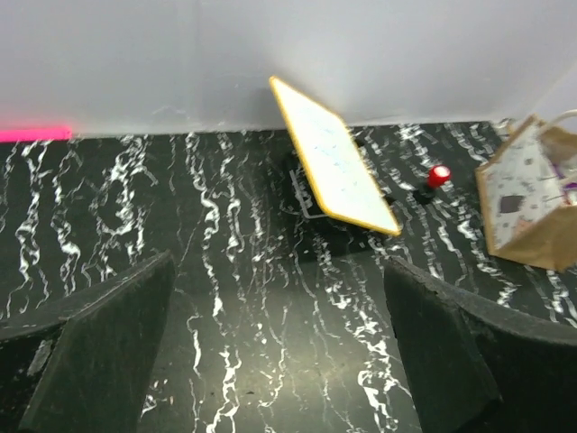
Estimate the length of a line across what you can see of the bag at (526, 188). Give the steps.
True size ≈ 26.3 cm
Edge pixels: (526, 120), (526, 263)
Apparent size = 263 - 120 = 143 px
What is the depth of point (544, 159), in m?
0.574
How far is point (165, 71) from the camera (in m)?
0.598
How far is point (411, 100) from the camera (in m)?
0.766
